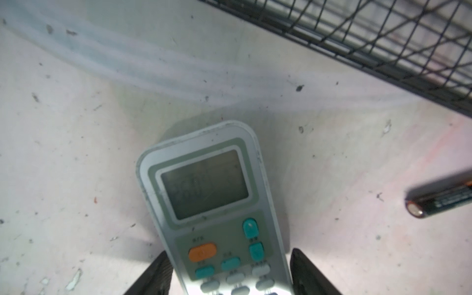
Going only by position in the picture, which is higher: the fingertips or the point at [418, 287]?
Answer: the fingertips
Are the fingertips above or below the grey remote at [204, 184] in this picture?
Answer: below
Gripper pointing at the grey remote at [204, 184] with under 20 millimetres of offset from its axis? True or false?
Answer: false
